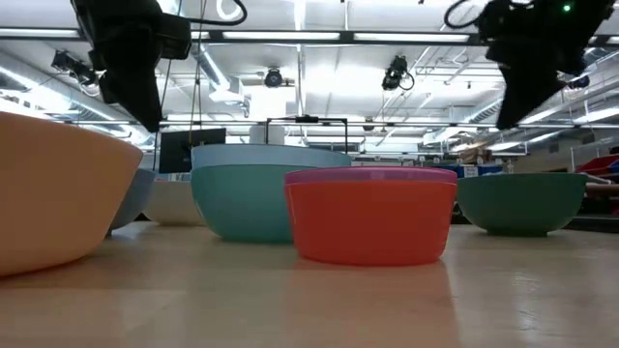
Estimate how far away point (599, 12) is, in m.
0.301
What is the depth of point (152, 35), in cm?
36.2
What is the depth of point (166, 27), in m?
0.374
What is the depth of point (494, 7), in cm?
34.6
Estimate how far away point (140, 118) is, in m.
0.378
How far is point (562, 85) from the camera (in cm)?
36.3
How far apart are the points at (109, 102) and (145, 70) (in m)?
0.123
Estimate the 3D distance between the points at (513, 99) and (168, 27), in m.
0.414
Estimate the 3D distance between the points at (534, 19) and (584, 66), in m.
0.103
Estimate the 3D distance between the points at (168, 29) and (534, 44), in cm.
38.6
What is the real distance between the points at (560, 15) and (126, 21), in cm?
42.3
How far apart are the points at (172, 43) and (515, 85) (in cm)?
41.3
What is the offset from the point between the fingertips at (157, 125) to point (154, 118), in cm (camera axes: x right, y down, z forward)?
0.7, -0.4, -2.1
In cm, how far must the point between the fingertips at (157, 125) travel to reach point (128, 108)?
4.4
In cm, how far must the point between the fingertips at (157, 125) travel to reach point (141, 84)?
4.9
